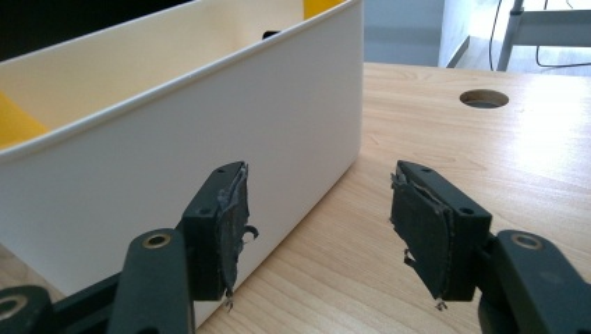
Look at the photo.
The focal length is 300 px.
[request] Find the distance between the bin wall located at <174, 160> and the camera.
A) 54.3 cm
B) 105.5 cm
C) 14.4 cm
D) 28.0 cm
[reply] C
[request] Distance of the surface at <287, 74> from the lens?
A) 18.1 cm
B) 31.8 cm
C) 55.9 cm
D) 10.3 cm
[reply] A
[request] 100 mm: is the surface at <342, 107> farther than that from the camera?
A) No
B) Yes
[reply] B
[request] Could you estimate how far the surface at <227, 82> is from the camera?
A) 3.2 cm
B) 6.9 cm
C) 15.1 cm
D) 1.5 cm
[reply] C
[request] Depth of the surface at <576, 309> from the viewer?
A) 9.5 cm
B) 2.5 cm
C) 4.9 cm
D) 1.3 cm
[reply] C
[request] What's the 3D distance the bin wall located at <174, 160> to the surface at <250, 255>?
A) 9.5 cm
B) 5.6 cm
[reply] A
